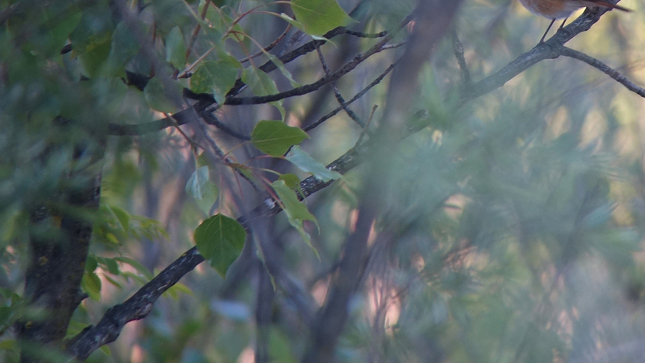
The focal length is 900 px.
In camera coordinates, the green leaf at pixel 293,207 has a depth of 31 inches.
Measured in 3D, the distance from point 504,149 to the green leaf at pixel 293,207 is 7 inches.
Point 58,255 lies at roughly 36 inches from the camera.
Between point 58,255 and point 44,104, the distance is 10 inches.
